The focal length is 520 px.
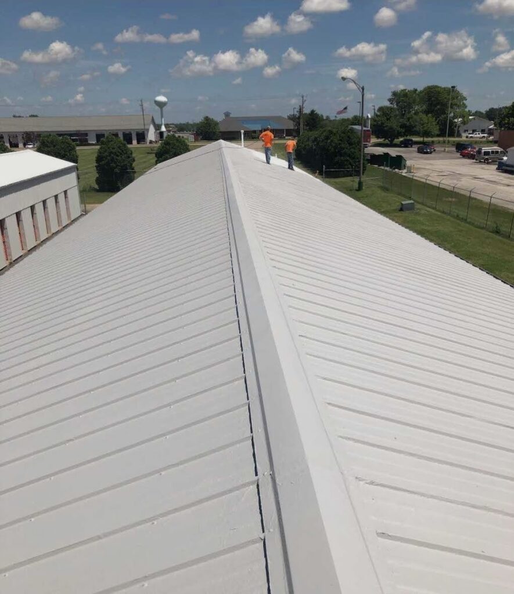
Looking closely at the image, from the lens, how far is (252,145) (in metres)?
66.2

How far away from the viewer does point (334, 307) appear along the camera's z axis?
5953 millimetres

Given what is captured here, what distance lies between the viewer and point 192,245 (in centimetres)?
840

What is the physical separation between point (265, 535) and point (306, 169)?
182ft

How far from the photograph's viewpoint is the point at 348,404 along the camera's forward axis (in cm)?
411

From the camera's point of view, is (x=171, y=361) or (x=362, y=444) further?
(x=171, y=361)

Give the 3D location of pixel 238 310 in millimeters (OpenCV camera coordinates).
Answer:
(-191, 134, 5324)

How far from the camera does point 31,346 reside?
6398 millimetres

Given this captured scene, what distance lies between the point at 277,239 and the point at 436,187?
37177 millimetres

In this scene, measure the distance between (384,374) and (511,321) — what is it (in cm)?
418

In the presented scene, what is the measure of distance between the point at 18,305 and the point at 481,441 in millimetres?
7324

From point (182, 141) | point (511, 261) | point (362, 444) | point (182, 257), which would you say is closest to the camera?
point (362, 444)

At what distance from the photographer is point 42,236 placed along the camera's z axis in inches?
1101

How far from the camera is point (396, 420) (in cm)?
414

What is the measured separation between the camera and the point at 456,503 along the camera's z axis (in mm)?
3449

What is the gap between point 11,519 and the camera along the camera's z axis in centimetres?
359

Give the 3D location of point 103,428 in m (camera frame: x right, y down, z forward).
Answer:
(-1.26, 1.08, 4.24)

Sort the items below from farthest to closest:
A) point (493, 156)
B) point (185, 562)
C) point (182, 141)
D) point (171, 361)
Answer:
point (493, 156) > point (182, 141) > point (171, 361) > point (185, 562)

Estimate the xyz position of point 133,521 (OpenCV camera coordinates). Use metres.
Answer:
(-0.77, 1.39, 3.20)

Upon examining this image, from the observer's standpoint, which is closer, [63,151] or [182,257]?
[182,257]

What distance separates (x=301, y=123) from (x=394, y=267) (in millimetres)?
73199

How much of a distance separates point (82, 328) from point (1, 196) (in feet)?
64.9
